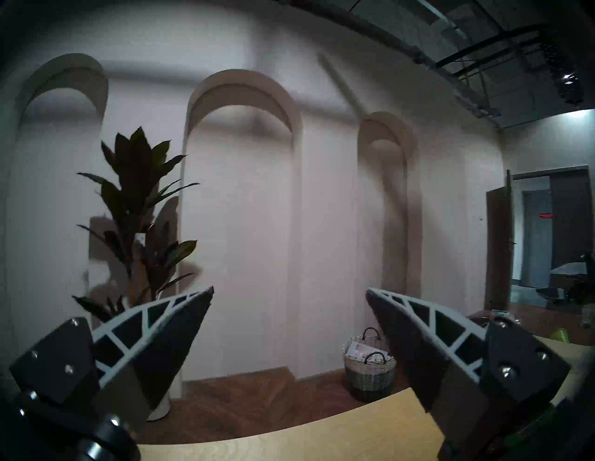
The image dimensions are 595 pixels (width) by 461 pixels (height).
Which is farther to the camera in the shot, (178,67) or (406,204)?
(406,204)

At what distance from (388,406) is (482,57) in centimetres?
507.4

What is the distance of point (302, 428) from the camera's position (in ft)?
1.02

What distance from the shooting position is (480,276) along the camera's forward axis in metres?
2.79

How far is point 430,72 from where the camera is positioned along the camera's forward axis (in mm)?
2309

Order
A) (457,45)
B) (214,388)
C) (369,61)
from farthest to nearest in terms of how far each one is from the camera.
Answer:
(457,45)
(369,61)
(214,388)

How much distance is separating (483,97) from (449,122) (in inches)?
62.82

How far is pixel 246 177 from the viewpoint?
1648 millimetres

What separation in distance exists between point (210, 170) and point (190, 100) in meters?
0.47

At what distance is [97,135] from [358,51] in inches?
87.63

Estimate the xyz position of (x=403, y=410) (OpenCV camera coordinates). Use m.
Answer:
(0.196, 0.319, 0.340)

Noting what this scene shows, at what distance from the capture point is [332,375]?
1.60 meters

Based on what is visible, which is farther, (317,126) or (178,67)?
(317,126)

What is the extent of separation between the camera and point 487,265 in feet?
9.62

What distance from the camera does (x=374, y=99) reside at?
1.92 m

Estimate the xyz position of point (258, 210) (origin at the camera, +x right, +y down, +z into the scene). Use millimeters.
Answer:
(-254, -137, 1677)

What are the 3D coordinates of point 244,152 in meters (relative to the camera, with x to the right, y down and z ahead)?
(-0.354, -0.566, 1.648)

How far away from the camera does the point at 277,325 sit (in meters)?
1.71

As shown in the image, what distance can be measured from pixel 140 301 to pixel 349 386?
1433mm

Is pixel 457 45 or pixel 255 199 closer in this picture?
pixel 255 199

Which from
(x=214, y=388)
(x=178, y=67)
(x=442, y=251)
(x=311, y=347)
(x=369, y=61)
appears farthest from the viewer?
(x=442, y=251)

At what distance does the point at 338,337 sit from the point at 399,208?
1379 millimetres

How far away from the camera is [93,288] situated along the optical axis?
110.5cm
